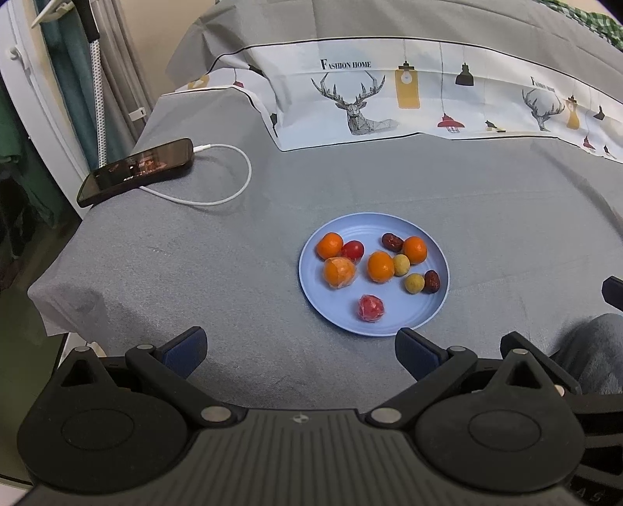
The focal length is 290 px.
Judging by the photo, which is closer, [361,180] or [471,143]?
[361,180]

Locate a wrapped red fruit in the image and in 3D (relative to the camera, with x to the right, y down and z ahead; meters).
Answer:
(371,308), at (0.077, 0.055, 0.320)

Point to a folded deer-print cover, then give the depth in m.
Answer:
(389, 101), 0.638 m

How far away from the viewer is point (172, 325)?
0.229 metres

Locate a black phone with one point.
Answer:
[136, 171]

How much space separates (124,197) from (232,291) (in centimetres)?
17.2

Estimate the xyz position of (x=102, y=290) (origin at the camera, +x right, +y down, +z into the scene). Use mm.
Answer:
(-181, 28, 215)

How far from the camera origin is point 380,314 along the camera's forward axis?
32.0 centimetres

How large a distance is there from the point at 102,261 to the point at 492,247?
0.518 meters

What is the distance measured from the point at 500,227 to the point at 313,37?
59.2 cm

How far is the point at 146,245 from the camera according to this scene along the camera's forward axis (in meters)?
0.253

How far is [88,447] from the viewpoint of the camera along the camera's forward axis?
3.8 centimetres

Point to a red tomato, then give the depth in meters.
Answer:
[352,249], 0.377 meters

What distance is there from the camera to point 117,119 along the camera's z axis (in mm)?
672

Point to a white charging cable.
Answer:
(250, 171)

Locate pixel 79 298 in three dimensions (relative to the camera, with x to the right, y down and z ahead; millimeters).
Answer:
(-217, 38, 218)

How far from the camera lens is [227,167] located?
34.6cm

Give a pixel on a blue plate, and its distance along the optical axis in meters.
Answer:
[433, 309], 0.323 meters

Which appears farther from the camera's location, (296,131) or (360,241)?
(296,131)

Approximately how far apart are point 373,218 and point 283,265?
6.12 inches

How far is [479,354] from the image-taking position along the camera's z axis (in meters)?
0.294

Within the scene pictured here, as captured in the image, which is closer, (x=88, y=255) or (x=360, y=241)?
(x=88, y=255)

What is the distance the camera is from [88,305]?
22.1 cm
